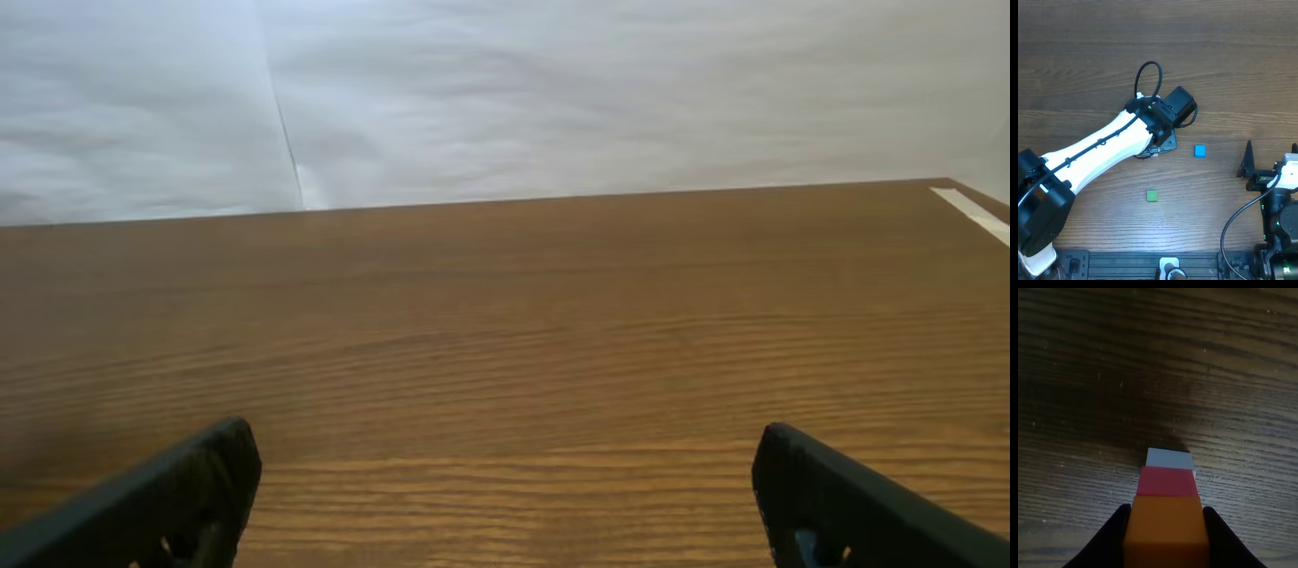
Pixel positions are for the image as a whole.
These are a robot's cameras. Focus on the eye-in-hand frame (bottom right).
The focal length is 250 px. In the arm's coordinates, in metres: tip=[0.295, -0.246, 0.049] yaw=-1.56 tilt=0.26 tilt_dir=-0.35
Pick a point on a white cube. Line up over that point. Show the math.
White cube: pixel (1170, 458)
Going straight down, the gripper lands at: (1163, 521)
Offset right in the picture ≈ 0.005 m
Offset up in the picture ≈ 0.009 m
Picture right, in the arm's axes = (cos(yaw), sin(yaw)) = (cos(-1.56), sin(-1.56)) = (0.011, -1.000)
Picture up, in the arm's axes = (-sin(yaw), cos(yaw)) = (1.000, 0.011)
Move = offset right × picture right + offset up × picture up = 0.005 × (0.011, -1.000) + 0.009 × (1.000, 0.011) = (0.009, -0.005) m
Target = tip + move = (0.295, -0.246) + (0.009, -0.005) = (0.304, -0.251) m
Length of the move = √(0.009² + (-0.005)²) = 0.010 m
Lined up before moving (within 0.02 m)? 0.010 < 0.02, so yes
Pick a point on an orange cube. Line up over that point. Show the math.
Orange cube: pixel (1165, 530)
Going straight down, the gripper lands at: (1163, 521)
Offset right in the picture ≈ 0.000 m
Offset up in the picture ≈ 0.009 m (measured in the arm's xy plane; from this camera angle, the point appears below the landing spot)
Picture right, in the arm's axes = (cos(yaw), sin(yaw)) = (cos(-1.56), sin(-1.56)) = (0.011, -1.000)
Picture up, in the arm's axes = (-sin(yaw), cos(yaw)) = (1.000, 0.011)
Move = offset right × picture right + offset up × picture up = 0.000 × (0.011, -1.000) + 0.009 × (1.000, 0.011) = (0.009, 0.000) m
Target = tip + move = (0.295, -0.246) + (0.009, 0.000) = (0.304, -0.246) m
Length of the move = √(0.009² + 0.000²) = 0.009 m
Lined up before moving (within 0.02 m)? 0.009 < 0.02, so yes
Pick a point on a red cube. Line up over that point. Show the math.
Red cube: pixel (1167, 481)
Going straight down, the gripper lands at: (1163, 521)
Offset right in the picture ≈ 0.002 m
Offset up in the picture ≈ 0.010 m
Picture right, in the arm's axes = (cos(yaw), sin(yaw)) = (cos(-1.56), sin(-1.56)) = (0.011, -1.000)
Picture up, in the arm's axes = (-sin(yaw), cos(yaw)) = (1.000, 0.011)
Move = offset right × picture right + offset up × picture up = 0.002 × (0.011, -1.000) + 0.010 × (1.000, 0.011) = (0.010, -0.002) m
Target = tip + move = (0.295, -0.246) + (0.010, -0.002) = (0.305, -0.248) m
Length of the move = √(0.010² + (-0.002)²) = 0.010 m
Lined up before moving (within 0.02 m)? 0.010 < 0.02, so yes
